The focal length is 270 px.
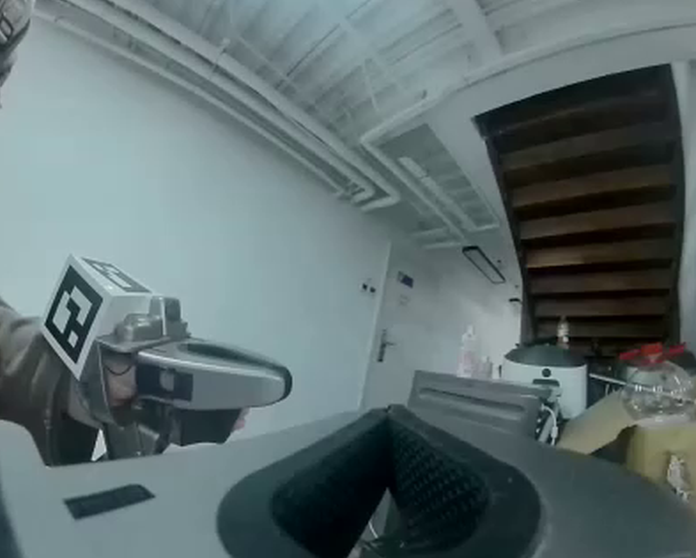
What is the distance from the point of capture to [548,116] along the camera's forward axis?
1210 millimetres

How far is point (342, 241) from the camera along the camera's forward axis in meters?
2.50

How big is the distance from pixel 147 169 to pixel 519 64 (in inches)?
87.58

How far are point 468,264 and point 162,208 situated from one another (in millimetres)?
4229

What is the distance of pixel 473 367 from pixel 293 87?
2.18 metres

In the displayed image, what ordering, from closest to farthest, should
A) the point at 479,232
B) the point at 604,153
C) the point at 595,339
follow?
the point at 604,153
the point at 595,339
the point at 479,232

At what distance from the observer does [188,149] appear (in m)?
1.61

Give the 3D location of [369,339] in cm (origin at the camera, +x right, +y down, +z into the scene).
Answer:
(20.5, 60.6, 264.2)

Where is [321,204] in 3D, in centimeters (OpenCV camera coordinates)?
(-24.6, -66.3, 235.2)

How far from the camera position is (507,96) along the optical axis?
118.2 cm

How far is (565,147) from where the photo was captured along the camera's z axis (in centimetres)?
127.5

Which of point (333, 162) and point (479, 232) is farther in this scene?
point (479, 232)

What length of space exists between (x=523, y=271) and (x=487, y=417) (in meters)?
1.69

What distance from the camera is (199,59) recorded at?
1317mm

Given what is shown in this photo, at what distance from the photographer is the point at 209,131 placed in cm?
170.0

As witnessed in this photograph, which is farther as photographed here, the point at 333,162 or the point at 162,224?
the point at 333,162

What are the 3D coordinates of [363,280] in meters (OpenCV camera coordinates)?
(0.155, 0.018, 2.645)

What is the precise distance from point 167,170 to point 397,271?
237.3 cm

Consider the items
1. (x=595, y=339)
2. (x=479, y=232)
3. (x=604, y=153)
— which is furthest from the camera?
(x=479, y=232)

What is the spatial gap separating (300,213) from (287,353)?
1132mm

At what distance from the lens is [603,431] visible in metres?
0.46

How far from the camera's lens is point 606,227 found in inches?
52.01

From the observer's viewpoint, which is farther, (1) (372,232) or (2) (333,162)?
(1) (372,232)
